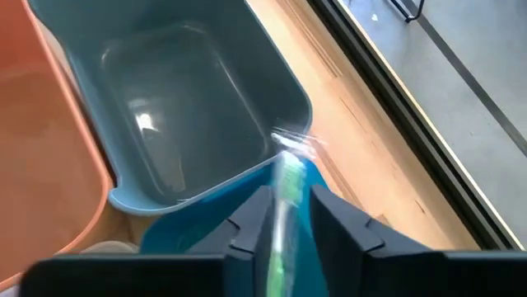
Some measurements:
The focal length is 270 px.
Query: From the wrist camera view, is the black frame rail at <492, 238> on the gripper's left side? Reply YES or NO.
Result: NO
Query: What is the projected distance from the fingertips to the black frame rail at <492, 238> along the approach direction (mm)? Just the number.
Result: 111
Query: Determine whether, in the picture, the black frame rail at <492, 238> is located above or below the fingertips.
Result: below
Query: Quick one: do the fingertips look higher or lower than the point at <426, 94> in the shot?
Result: lower
